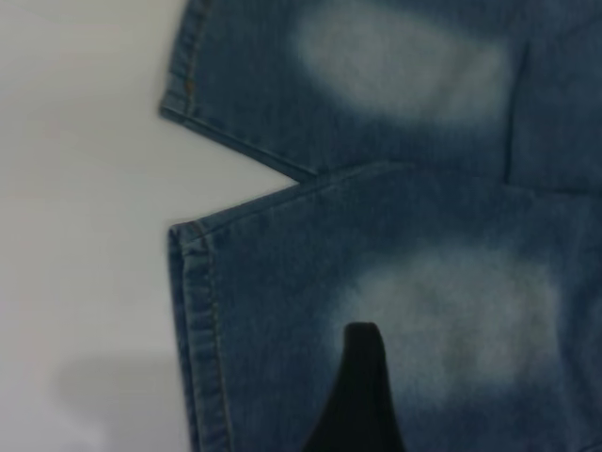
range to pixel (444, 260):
32 centimeters
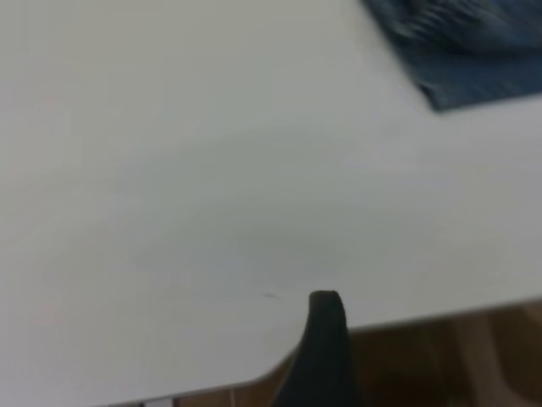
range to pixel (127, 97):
43 centimeters
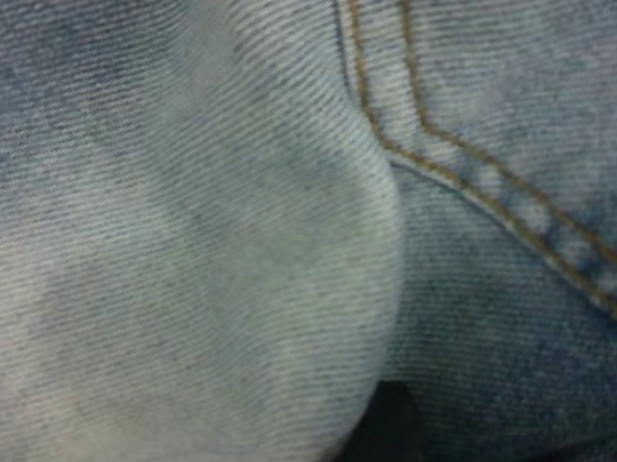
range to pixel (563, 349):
12 centimeters
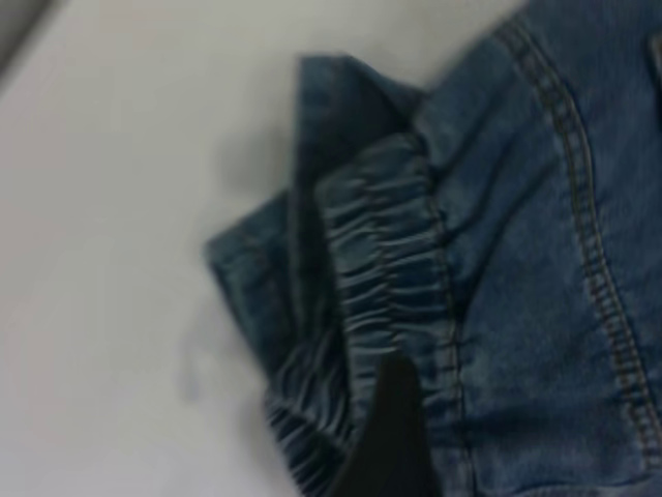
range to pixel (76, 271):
38 centimeters
